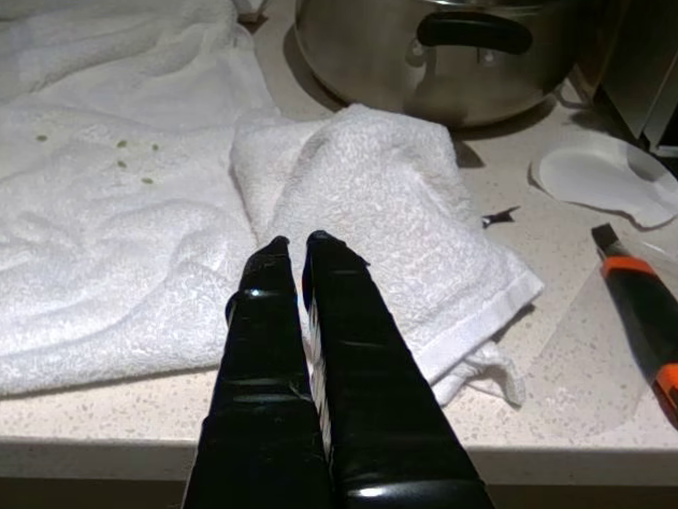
1. In three-dimensional space, how far apart are the point at [481, 94] and the point at [187, 421]? Tell me briefly.
Roughly 0.342 m.
2. Estimate how far the point at [167, 363] lies from the point at [530, 405] in the physical scene. Answer in a sentence.
That's roughly 0.203 m.
3. Give me the difference in range between the point at [481, 94] and the point at [541, 340], the first being farther. Answer in a sentence.
The gap is 0.116 m.
